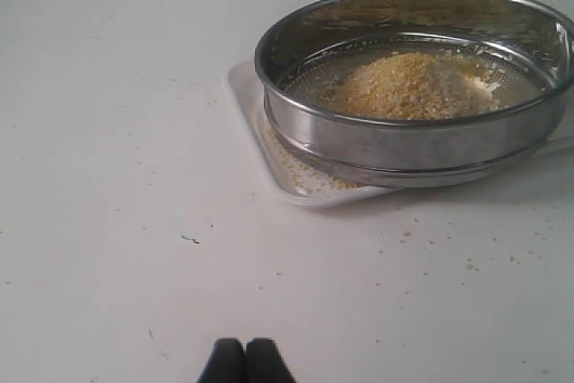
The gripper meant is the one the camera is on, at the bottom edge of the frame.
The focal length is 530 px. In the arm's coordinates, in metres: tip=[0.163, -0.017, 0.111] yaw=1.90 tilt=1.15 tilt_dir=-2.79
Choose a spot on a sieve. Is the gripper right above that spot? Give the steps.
Sieve: pixel (412, 130)
Spot straight below the gripper: below the image
Error right in the image ~ 0.090 m
Error up in the image ~ 0.179 m
Image right, in the arm's axes = (cos(yaw), sin(yaw)) = (cos(1.90), sin(1.90)) = (-0.323, 0.946)
Image up, in the arm's axes = (-sin(yaw), cos(yaw)) = (-0.946, -0.323)
Move = error right * image right + error up * image up = 0.090 * (-0.323, 0.946) + 0.179 * (-0.946, -0.323) = (-0.198, 0.027) m
New position = tip + move = (0.163, -0.017) + (-0.198, 0.027) = (-0.035, 0.010) m
Distance to move = sqrt((-0.198)**2 + 0.027**2) = 0.200 m
Lined up (within 0.02 m)? 0.200 >= 0.02, so no
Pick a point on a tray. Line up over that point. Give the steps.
Tray: pixel (254, 130)
Spot straight below the gripper: below the image
Error right in the image ~ 0.006 m
Error up in the image ~ 0.273 m
Image right, in the arm's axes = (cos(yaw), sin(yaw)) = (cos(1.90), sin(1.90)) = (-0.323, 0.946)
Image up, in the arm's axes = (-sin(yaw), cos(yaw)) = (-0.946, -0.323)
Move = error right * image right + error up * image up = 0.006 * (-0.323, 0.946) + 0.273 * (-0.946, -0.323) = (-0.260, -0.083) m
New position = tip + move = (0.163, -0.017) + (-0.260, -0.083) = (-0.097, -0.100) m
Distance to move = sqrt((-0.260)**2 + (-0.083)**2) = 0.273 m
Lined up before moving (within 0.02 m)? 0.273 >= 0.02, so no
